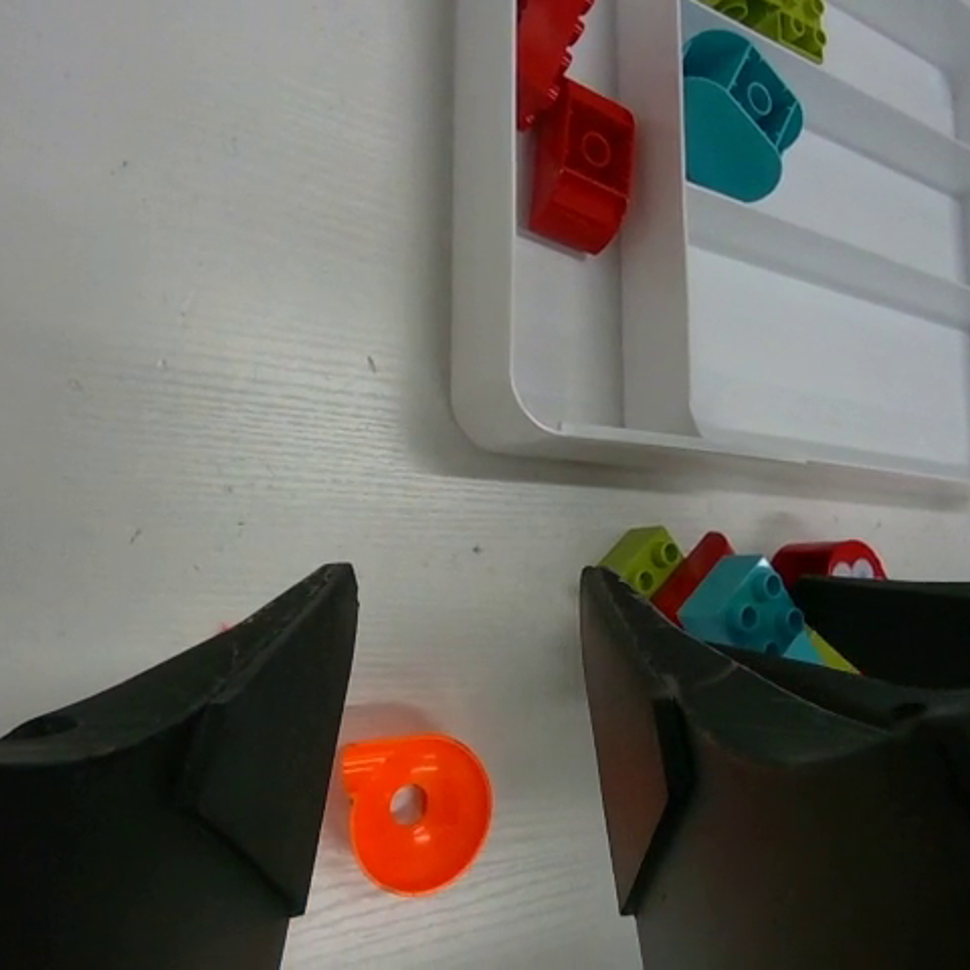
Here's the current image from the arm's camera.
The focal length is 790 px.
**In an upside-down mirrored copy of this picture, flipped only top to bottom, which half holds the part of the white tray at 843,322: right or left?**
right

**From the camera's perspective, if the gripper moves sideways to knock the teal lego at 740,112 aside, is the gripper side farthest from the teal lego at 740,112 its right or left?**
left

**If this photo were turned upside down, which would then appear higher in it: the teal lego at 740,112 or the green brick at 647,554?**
the green brick

